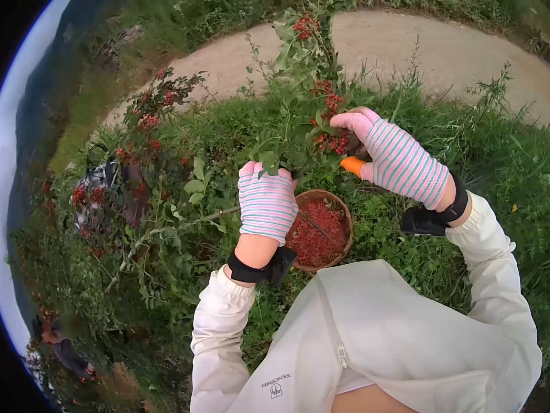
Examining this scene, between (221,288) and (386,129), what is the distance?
30.2 centimetres

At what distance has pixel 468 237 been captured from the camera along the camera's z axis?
0.630 feet

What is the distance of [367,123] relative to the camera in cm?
19.7

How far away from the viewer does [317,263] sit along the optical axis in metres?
1.172

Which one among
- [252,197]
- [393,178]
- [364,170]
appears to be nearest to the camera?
[393,178]

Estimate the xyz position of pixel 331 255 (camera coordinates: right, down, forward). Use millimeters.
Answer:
(319, 283, 1159)

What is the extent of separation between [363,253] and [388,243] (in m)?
0.174

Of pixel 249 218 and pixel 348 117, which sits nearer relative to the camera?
pixel 348 117

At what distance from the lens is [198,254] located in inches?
55.08

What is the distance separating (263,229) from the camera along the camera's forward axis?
0.962 ft

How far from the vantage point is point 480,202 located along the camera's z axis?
0.178 meters

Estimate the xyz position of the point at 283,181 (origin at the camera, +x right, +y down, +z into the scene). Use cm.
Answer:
(1.2, -3.5, 29.4)

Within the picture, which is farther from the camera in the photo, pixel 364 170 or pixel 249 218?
pixel 249 218

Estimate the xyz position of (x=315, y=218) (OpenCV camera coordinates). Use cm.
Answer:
(23.0, 6.9, 118.7)

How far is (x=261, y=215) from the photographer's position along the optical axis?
29.1 centimetres

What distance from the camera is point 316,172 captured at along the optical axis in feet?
3.726

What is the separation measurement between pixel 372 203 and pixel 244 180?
92.0 centimetres

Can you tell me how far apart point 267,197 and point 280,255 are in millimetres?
91

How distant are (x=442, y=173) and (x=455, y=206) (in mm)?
44

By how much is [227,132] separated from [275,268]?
1.228 metres

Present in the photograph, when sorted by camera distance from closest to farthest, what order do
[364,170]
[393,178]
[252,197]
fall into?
[393,178]
[364,170]
[252,197]

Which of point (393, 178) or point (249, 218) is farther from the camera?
point (249, 218)

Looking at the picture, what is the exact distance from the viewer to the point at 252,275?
29.4cm
